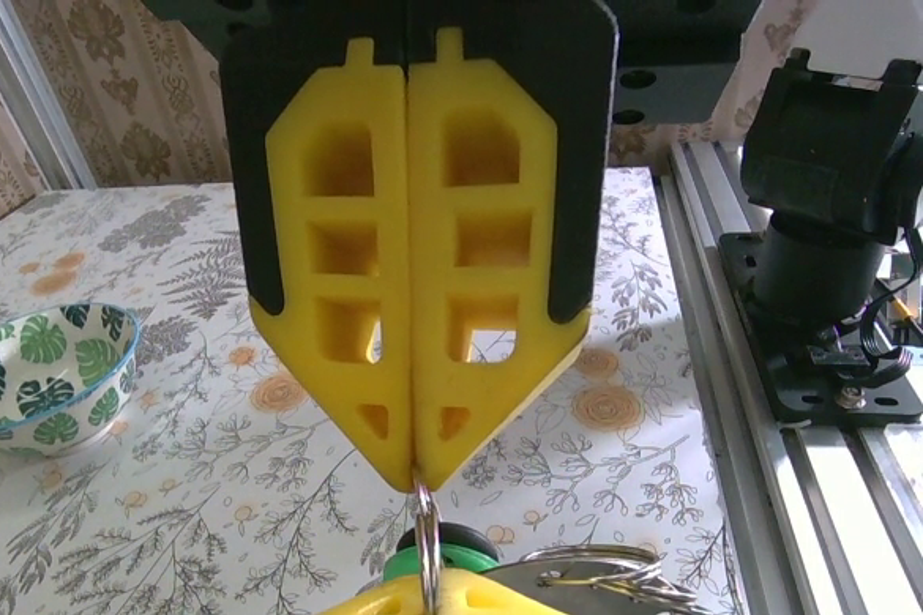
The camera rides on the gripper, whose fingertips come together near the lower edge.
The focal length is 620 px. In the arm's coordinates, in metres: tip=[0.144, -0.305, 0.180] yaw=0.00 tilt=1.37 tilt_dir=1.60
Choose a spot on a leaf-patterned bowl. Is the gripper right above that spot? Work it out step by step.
Leaf-patterned bowl: pixel (44, 382)
Where the gripper would land: below the image
Error right in the image ≈ -0.276 m
Error up in the image ≈ 0.267 m
Image right, in the arm's axes = (cos(yaw), sin(yaw)) = (cos(0.00), sin(0.00)) = (1.000, 0.000)
Image up, in the arm's axes = (-sin(yaw), cos(yaw)) = (0.000, 1.000)
Move = error right × image right + error up × image up = -0.276 × (1.000, 0.000) + 0.267 × (0.000, 1.000) = (-0.276, 0.267) m
Goal = tip + move = (0.144, -0.305) + (-0.276, 0.267) = (-0.132, -0.038) m
Length of the move = √((-0.276)² + 0.267²) = 0.384 m
Lined up (within 0.02 m)? 0.384 ≥ 0.02, so no
